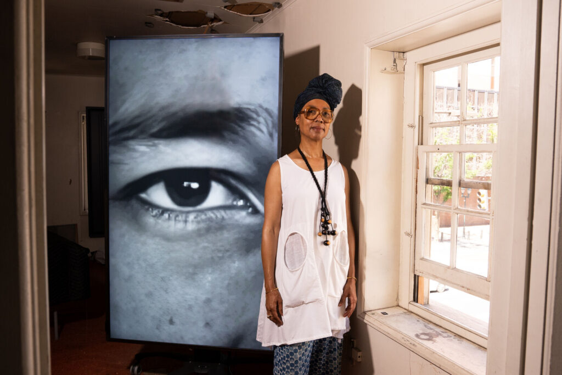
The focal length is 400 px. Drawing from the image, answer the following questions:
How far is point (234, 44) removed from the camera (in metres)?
2.13

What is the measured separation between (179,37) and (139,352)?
7.35ft

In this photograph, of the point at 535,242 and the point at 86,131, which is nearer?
the point at 535,242

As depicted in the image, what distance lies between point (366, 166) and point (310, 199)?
1.30 ft

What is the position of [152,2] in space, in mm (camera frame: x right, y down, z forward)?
(-919, -1327, 2852)

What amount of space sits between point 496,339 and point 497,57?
4.06ft

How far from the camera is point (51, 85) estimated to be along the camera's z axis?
18.3 feet

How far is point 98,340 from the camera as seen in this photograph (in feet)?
10.4

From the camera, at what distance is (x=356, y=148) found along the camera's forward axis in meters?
2.04

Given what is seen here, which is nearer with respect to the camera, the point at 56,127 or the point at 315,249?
the point at 315,249

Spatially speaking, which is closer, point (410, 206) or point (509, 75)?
point (509, 75)

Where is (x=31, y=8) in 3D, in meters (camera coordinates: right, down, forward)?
(-0.26, -0.19, 0.42)

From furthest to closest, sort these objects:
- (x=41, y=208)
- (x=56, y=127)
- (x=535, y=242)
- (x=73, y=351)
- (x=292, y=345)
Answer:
(x=56, y=127)
(x=73, y=351)
(x=292, y=345)
(x=535, y=242)
(x=41, y=208)

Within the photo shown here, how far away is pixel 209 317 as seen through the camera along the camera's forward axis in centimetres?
221

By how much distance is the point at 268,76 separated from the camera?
212 centimetres

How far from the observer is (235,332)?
2.20 meters

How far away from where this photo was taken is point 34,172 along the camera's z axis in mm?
437

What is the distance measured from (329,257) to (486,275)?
2.11ft

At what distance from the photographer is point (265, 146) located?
213 centimetres

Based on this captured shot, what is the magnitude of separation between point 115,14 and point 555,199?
11.0 feet

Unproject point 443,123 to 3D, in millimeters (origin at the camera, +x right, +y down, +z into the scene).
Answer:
(750, -295, 1839)

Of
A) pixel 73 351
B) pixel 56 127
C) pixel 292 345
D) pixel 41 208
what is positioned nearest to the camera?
pixel 41 208

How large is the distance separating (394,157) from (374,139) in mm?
158
